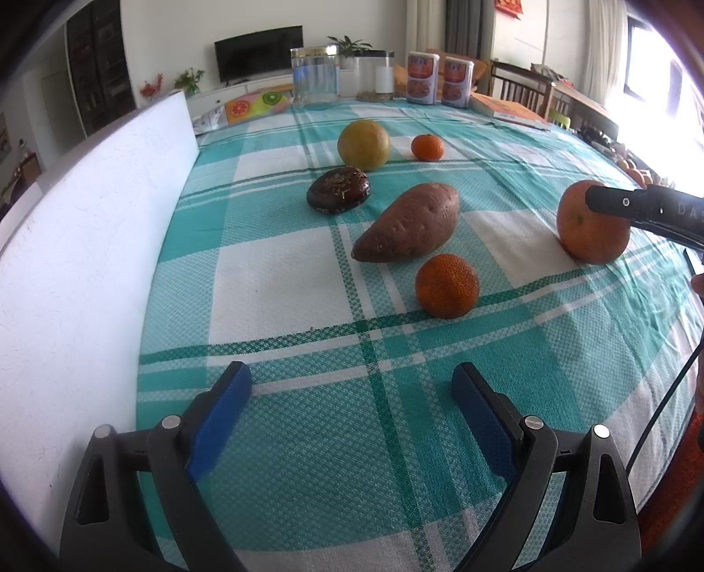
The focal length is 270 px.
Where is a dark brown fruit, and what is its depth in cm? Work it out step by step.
Pixel: (338, 190)
Endpoints: (306, 201), (369, 180)
Size in pixels = sqrt((369 - 306)^2 + (201 - 180)^2) = 66 px
Physical size ≈ 4.6 cm
Depth = focal length * physical size / size in pixels = 270 * 4.6 / 66 = 18.8 cm
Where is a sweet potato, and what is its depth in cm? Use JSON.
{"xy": [407, 225], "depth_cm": 13.5}
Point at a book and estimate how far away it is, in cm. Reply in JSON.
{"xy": [511, 112], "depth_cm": 42.6}
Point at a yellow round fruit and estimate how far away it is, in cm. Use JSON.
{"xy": [363, 144], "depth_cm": 20.9}
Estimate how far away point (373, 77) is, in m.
0.414
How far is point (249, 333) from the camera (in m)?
0.130
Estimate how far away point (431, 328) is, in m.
0.131
